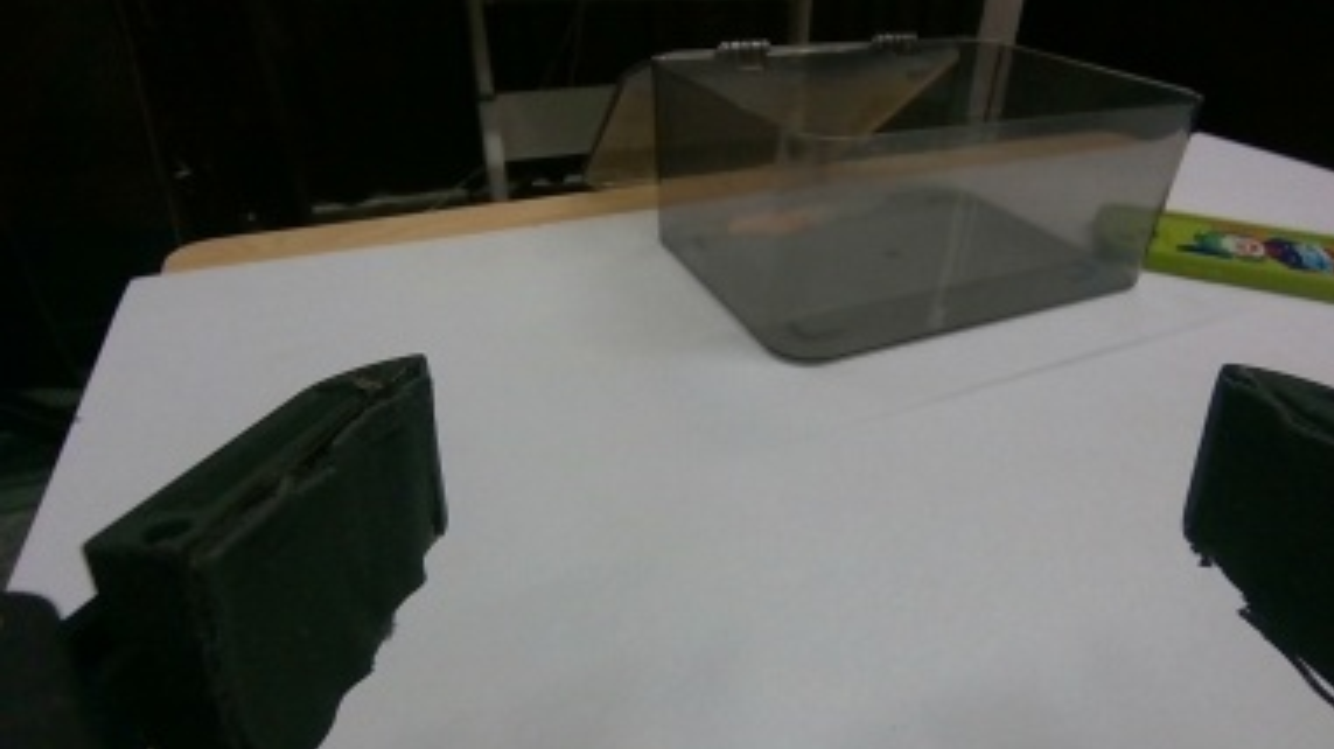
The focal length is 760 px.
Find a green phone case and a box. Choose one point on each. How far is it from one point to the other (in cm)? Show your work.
Green phone case: pixel (1297, 264), depth ≈ 41.5 cm
Box: pixel (915, 183), depth ≈ 30.1 cm
Gap across the image ≈ 23.7 cm
Depth gap = 41.5 − 30.1 = 11.4 cm
Straight-line distance = √(gap across the image² + depth gap²) = √(23.7² + 11.4²) = 26.3 cm
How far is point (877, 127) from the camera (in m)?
0.482
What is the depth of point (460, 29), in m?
1.564
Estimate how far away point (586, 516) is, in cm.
24.7
